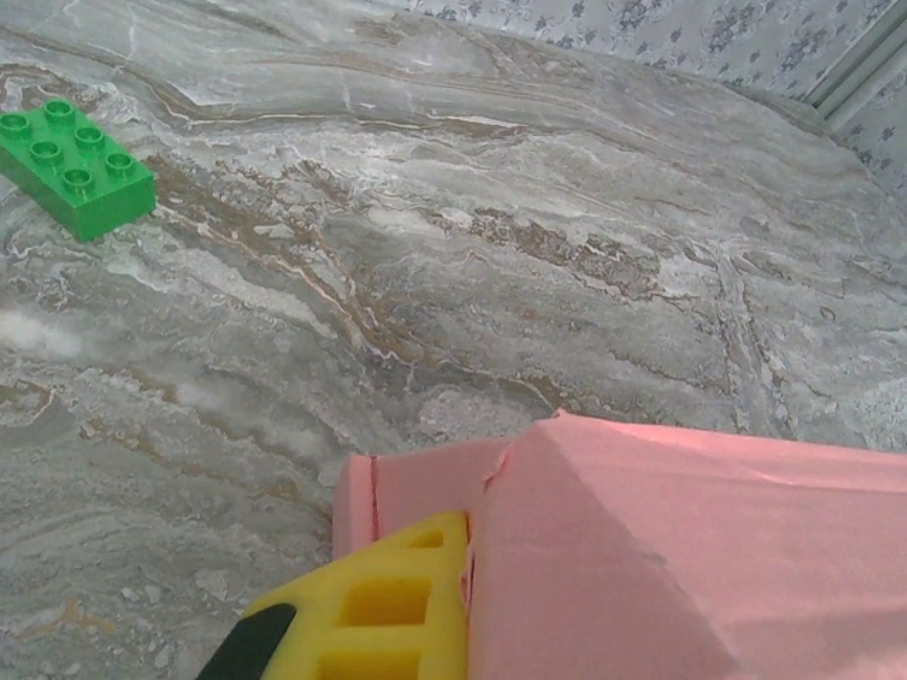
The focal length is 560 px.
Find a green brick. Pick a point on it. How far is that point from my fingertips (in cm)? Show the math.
Where the fingertips would meet: pixel (468, 549), depth ≈ 9.3 cm
Green brick: pixel (75, 167), depth ≈ 19.5 cm
Ahead = object depth - fingertip depth = 19.5 - 9.3 = 10.2 cm
Right of the fingertips ≈ -13.8 cm
Down from the fingertips ≈ -9.7 cm
Total distance = √(ahead² + right² + down²) = √(10.2² + (-13.8)² + (-9.7)²) = 19.7 cm
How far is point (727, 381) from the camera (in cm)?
29.8
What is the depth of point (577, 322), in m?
0.280
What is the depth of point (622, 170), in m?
0.376
